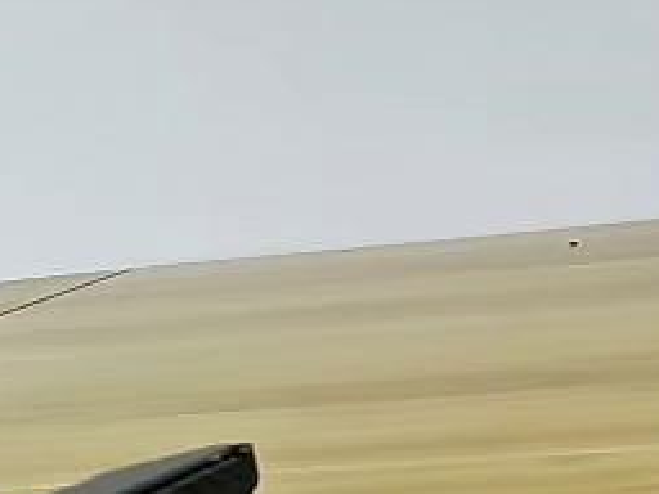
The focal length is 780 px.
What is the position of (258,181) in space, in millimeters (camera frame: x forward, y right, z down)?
(606, -49, -46)

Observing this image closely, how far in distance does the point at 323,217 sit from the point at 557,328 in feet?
0.820

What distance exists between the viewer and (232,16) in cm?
57.9

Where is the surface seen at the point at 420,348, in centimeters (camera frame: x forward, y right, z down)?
(39.2, 4.5, 5.1)

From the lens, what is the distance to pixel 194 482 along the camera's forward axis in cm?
8.8

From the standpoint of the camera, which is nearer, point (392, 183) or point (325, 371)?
point (325, 371)

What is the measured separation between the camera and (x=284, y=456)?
0.937ft

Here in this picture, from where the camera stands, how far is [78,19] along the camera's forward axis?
0.612 m

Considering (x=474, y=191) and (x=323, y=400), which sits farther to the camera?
(x=474, y=191)

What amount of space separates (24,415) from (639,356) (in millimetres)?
280

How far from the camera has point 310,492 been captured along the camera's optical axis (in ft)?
0.833

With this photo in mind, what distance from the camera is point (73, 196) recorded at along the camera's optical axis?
65.0 centimetres

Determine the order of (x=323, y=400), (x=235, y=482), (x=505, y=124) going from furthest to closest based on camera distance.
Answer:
(x=505, y=124) > (x=323, y=400) > (x=235, y=482)

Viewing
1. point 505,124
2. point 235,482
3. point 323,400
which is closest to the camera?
point 235,482

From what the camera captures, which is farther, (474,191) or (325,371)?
(474,191)

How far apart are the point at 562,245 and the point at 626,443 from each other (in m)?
0.323

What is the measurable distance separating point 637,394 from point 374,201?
329mm

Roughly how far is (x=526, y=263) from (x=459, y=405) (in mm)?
260

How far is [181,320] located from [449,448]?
319 millimetres

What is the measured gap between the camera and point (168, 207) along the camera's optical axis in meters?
0.631

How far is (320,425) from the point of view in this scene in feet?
1.017

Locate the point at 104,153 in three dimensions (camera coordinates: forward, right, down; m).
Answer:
(0.634, -0.158, -0.064)

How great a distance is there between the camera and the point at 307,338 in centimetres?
46.6
